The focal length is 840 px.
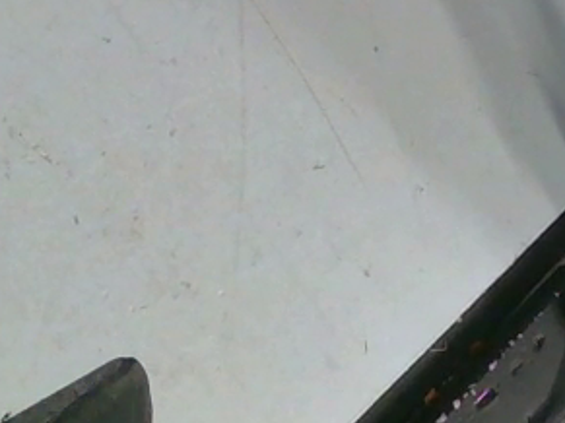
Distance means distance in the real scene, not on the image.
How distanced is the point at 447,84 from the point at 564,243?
0.420ft

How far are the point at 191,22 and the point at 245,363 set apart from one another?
0.162 metres

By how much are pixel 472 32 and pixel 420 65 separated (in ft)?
0.154

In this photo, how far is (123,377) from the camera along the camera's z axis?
141 mm

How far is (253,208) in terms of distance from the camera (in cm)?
40.9

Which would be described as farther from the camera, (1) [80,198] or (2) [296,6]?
(2) [296,6]

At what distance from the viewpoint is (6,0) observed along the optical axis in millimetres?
371

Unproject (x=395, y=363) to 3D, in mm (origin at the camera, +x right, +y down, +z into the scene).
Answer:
(60, 81, 433)

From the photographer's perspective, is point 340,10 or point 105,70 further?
point 340,10

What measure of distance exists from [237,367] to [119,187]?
0.321 ft

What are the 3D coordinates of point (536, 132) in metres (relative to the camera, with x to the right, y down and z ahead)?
(0.157, -0.048, 0.502)

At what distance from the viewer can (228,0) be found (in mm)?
418

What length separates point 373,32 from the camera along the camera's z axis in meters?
0.455

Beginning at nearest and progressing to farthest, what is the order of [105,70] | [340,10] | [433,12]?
1. [105,70]
2. [340,10]
3. [433,12]

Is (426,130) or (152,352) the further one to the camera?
(426,130)

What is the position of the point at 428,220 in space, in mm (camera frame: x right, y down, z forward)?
(81, 5, 456)

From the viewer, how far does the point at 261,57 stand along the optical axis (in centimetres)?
42.3

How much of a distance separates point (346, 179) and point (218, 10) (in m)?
0.102

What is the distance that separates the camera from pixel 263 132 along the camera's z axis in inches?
16.40

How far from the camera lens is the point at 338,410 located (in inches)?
16.29

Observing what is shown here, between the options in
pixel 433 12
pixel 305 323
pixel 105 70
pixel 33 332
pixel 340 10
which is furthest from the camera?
pixel 433 12

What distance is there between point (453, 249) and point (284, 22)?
0.151m

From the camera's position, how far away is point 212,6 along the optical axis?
0.414 m
